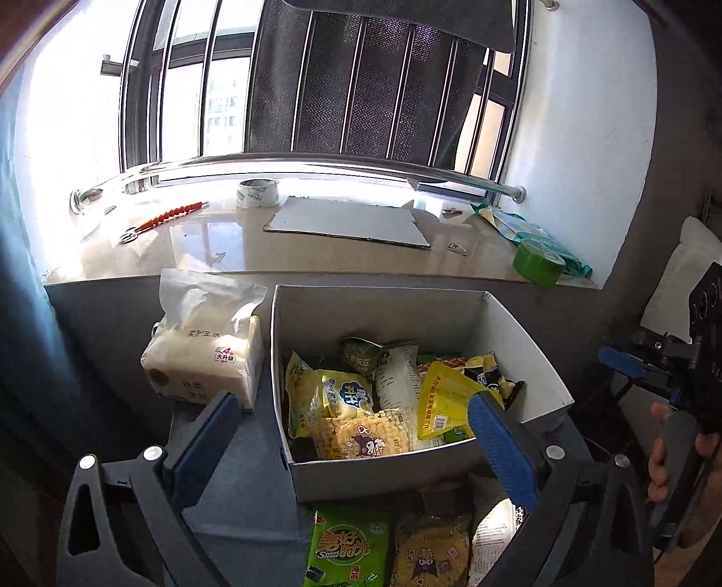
The estimated distance from the box at [406, 316] to the cardboard sheet at [347, 221] is 224 mm.
The distance between the camera and the cardboard sheet at [347, 221] comes out to 483 mm.
The depth at the tissue pack at [203, 356] is 254 mm.
The difference in camera distance, the spot at [249, 164] minus the spot at [270, 528], is 391 mm.
